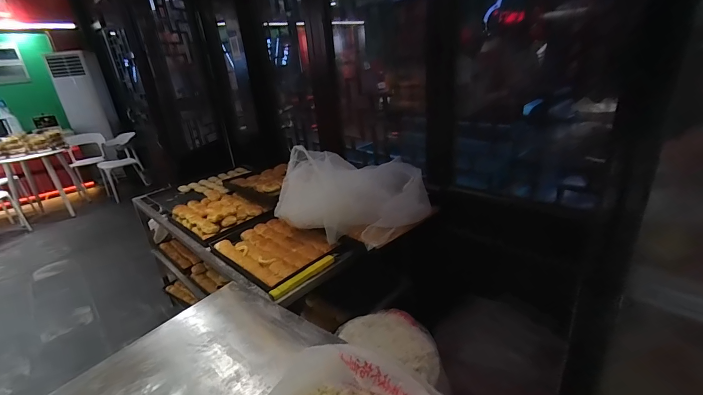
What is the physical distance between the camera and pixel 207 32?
2246 mm

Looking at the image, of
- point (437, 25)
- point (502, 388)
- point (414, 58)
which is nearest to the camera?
point (502, 388)

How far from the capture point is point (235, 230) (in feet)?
4.391

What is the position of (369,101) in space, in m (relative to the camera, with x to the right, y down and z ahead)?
(0.079, -0.424, 1.468)

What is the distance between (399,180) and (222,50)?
183.3 cm

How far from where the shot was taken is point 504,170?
44.66 inches

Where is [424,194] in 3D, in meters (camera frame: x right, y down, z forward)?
(0.251, -0.011, 1.144)

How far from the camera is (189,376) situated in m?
0.682

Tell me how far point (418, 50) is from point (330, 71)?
1.422ft

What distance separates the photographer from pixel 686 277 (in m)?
0.484

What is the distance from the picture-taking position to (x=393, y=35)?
132.0cm

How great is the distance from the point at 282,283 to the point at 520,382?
0.715 metres

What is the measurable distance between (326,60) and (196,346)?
1.249 m

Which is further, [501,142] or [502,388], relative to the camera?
[501,142]

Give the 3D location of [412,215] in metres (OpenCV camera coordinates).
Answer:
(0.212, 0.062, 1.151)

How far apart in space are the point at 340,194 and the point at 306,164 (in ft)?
0.844

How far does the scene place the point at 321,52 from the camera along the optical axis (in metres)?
1.509

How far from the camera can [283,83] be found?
247.2cm

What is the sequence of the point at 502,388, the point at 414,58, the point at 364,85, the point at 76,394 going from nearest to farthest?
the point at 76,394 < the point at 502,388 < the point at 414,58 < the point at 364,85

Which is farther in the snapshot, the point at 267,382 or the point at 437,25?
the point at 437,25

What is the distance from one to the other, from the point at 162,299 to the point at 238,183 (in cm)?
100.6

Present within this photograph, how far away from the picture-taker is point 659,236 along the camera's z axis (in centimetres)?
52.2

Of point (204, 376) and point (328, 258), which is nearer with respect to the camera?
point (204, 376)
